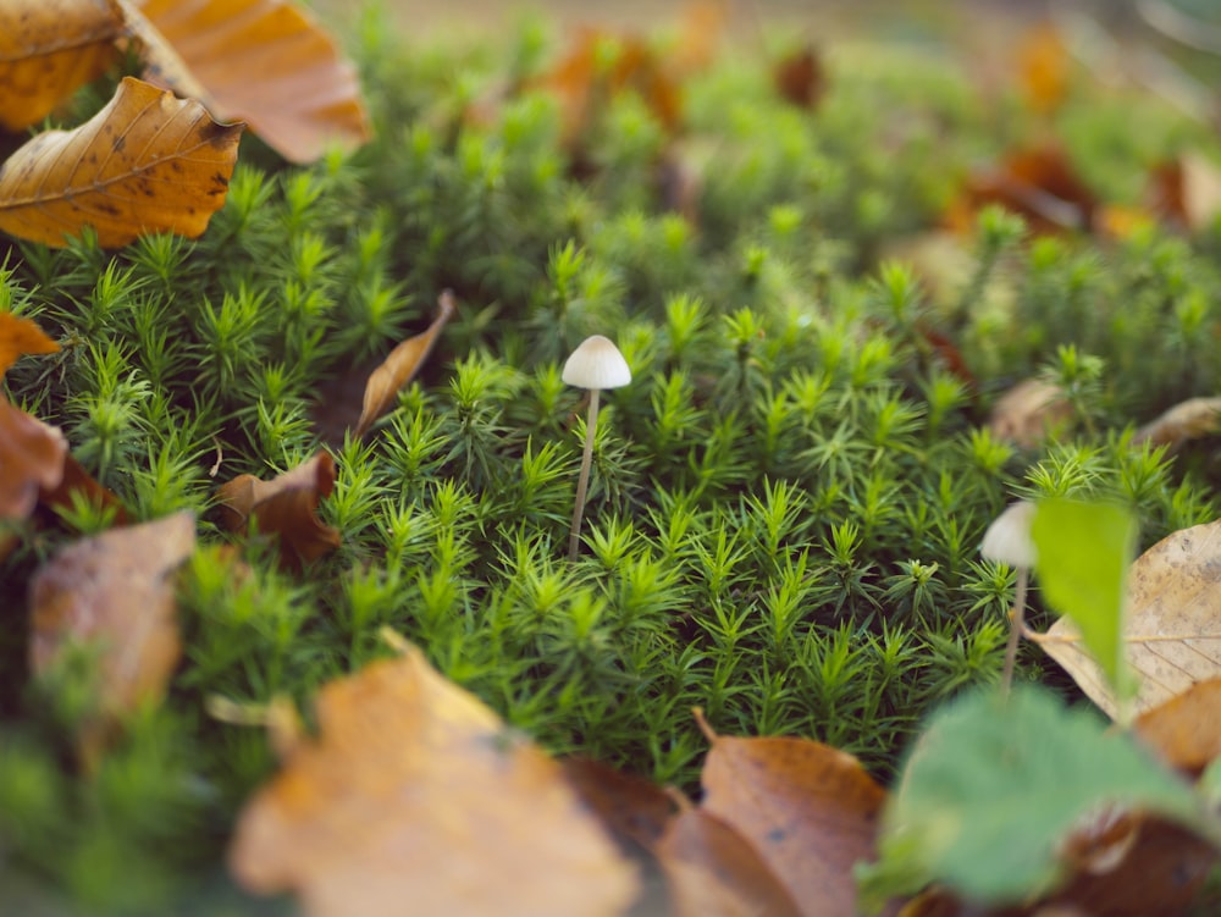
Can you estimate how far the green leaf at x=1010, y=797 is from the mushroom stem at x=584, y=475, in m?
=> 0.101 metres
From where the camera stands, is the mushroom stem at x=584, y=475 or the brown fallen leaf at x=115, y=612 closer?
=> the brown fallen leaf
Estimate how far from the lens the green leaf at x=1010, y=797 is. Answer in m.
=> 0.215 metres
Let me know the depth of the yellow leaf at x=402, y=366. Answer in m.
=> 0.307 metres
